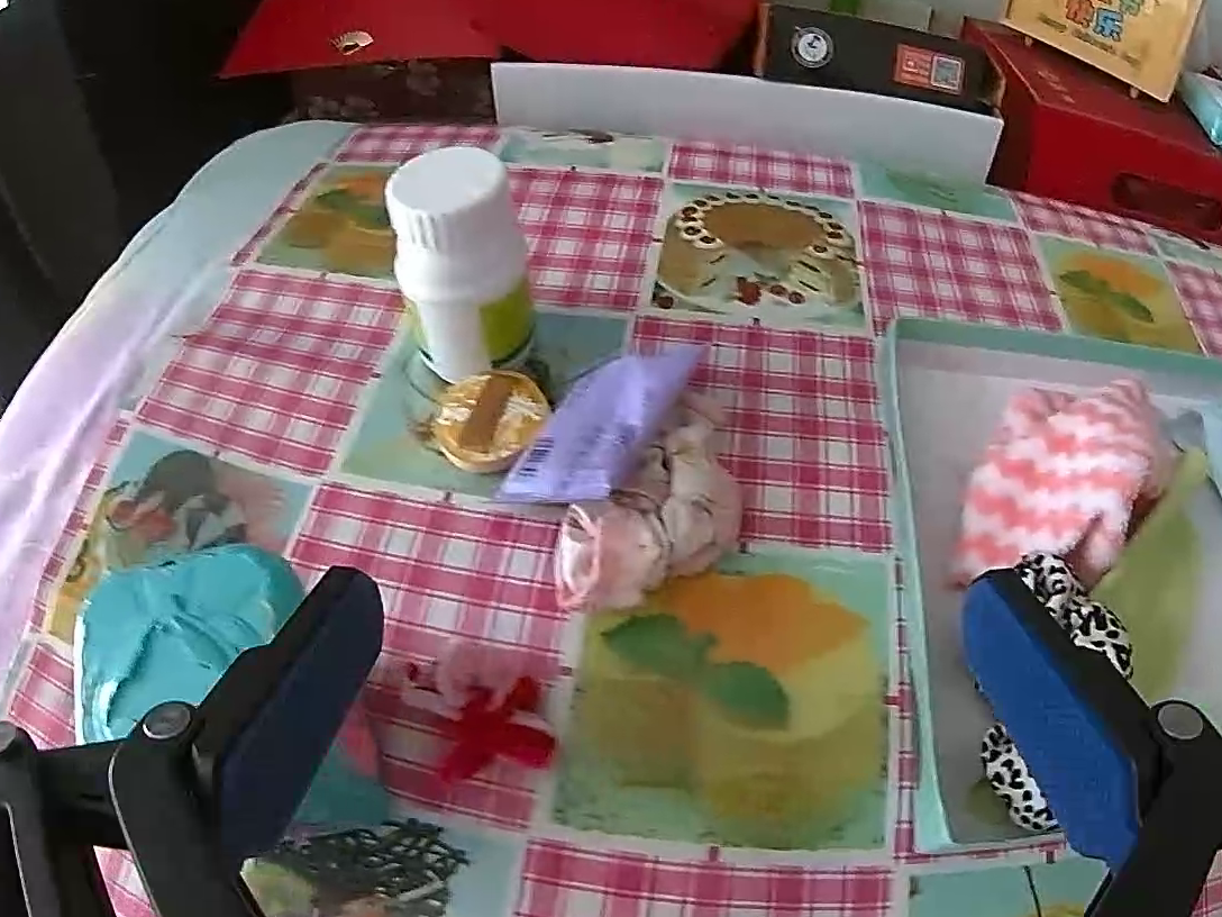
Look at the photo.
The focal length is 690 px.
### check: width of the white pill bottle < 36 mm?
No

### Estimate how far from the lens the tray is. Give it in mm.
322

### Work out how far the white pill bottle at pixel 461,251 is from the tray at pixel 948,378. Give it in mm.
234

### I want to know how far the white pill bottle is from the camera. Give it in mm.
259

